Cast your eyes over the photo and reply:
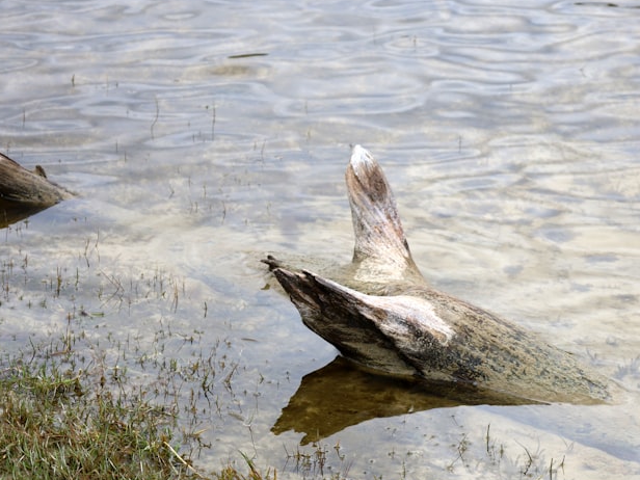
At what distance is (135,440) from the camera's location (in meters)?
5.15

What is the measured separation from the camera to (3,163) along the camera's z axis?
871cm

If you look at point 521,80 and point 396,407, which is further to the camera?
point 521,80

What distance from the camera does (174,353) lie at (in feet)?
21.1

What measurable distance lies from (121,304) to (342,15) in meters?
8.30

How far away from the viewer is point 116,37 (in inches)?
536

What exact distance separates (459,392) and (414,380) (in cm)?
30

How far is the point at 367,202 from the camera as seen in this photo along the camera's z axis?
7310mm

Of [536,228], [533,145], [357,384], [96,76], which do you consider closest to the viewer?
[357,384]

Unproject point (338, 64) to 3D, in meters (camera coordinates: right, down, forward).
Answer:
(0.23, -2.17, 12.65)

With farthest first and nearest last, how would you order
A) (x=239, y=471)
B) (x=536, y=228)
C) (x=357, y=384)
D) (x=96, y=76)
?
(x=96, y=76)
(x=536, y=228)
(x=357, y=384)
(x=239, y=471)

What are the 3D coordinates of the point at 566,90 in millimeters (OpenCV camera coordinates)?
(2835, -1714, 11555)

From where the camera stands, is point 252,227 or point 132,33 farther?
point 132,33

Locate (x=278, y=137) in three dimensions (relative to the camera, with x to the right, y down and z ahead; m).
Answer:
(-0.42, -1.06, 10.60)

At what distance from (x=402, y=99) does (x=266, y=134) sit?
187 centimetres

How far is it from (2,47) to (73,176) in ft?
14.1

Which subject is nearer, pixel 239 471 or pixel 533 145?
pixel 239 471

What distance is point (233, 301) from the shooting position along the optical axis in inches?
288

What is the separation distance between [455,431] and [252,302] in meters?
2.13

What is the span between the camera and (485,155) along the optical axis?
33.1ft

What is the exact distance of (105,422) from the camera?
5.27 meters

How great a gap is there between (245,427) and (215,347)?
0.97m

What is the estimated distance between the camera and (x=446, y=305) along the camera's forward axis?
6.33 meters
